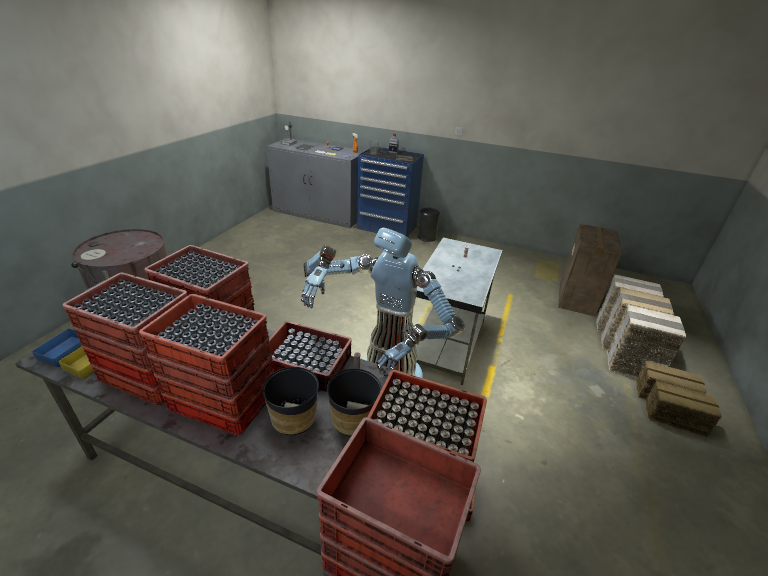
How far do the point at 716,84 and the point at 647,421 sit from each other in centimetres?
313.9

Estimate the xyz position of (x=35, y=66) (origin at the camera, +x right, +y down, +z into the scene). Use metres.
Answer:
(-2.471, -1.571, 2.929)

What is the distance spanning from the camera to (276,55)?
203.94 inches

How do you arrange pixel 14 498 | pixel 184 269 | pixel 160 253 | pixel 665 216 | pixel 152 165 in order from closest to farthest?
1. pixel 184 269
2. pixel 14 498
3. pixel 160 253
4. pixel 152 165
5. pixel 665 216

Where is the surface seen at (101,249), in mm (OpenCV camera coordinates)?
(-2024, -276, 2959)

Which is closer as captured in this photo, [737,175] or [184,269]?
[184,269]

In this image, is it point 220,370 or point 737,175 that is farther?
point 737,175

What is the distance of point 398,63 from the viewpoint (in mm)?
4694

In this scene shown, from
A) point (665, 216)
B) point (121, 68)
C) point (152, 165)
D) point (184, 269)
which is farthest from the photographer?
point (665, 216)

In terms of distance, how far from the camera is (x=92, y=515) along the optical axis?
2260mm

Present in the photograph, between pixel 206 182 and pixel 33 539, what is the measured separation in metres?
3.588

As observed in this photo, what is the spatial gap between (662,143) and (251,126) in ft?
15.118

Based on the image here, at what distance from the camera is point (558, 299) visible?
428.7 cm

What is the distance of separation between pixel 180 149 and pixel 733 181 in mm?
5567

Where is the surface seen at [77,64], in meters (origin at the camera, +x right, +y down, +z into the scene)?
(-2.356, -1.718, 3.176)

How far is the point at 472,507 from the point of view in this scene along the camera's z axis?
2281 mm

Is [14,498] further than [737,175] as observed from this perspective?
No

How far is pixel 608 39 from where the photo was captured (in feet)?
12.794

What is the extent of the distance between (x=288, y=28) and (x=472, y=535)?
5471 millimetres

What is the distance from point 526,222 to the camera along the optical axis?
5.048 meters

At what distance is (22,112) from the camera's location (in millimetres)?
2924

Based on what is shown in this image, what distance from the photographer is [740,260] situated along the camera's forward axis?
3795 mm

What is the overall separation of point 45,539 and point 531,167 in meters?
5.064
